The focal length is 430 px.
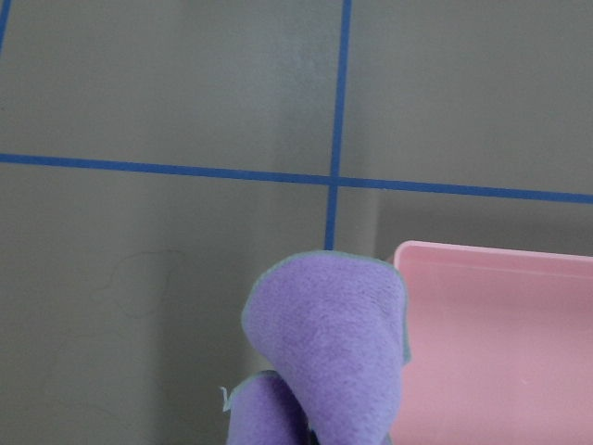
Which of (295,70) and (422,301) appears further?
(295,70)

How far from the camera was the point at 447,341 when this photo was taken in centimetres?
44.7

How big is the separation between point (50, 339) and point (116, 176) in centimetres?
18.5

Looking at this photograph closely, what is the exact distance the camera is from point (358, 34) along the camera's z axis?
0.496 metres

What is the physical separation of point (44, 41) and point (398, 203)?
0.446 m

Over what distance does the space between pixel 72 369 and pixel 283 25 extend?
442 millimetres

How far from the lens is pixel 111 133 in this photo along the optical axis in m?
0.479

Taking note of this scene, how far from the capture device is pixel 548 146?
47.9 cm

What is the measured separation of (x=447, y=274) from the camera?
0.456m

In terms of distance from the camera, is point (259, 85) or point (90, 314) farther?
point (259, 85)

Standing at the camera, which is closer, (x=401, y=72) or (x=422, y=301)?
(x=422, y=301)

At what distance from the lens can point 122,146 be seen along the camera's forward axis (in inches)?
18.77

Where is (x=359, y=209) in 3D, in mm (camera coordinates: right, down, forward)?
(68, -13, 469)

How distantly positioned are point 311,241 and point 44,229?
290 mm

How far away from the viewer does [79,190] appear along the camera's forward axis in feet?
1.541

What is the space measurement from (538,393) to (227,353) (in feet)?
1.064

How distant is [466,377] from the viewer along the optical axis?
44.2 centimetres

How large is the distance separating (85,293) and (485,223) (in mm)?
437

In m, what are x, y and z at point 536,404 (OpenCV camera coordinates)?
(0.245, 0.189, 0.439)

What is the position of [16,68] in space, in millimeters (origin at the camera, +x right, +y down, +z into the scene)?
(-323, -176, 490)

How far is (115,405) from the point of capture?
44.1cm
